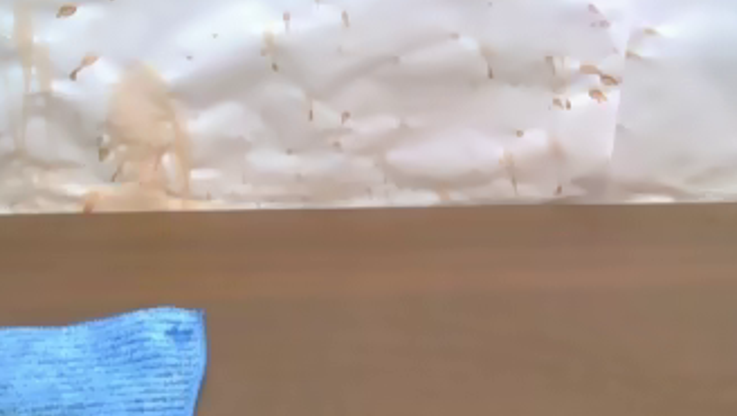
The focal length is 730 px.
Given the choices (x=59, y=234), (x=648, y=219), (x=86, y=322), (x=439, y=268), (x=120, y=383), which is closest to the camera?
(x=120, y=383)

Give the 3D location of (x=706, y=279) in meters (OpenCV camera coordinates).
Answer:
(0.241, 0.051, 0.513)

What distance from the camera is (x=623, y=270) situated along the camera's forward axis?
52.1cm

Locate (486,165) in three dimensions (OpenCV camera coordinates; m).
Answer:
(0.100, -0.035, 0.619)

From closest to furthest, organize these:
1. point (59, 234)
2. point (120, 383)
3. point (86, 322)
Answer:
point (120, 383) → point (86, 322) → point (59, 234)

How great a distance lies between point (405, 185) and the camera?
61.9cm

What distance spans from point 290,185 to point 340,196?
0.139 feet

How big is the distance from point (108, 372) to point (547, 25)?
41.1 cm

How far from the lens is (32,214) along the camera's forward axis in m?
0.594

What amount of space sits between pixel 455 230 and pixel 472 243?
0.029 m

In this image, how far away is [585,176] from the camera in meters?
0.630

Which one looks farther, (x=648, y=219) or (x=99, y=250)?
(x=648, y=219)

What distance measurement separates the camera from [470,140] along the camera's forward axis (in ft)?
2.002

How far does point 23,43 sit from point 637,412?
493mm

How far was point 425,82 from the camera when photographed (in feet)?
1.937

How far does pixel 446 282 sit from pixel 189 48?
10.35 inches

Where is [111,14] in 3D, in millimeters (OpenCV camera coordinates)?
(-189, -141, 554)

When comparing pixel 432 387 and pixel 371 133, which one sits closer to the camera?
pixel 432 387

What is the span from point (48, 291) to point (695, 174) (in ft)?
1.738

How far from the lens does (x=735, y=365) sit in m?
0.417

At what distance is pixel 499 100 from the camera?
1.970 ft

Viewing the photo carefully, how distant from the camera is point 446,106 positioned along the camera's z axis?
0.599 m

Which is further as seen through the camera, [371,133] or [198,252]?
[371,133]
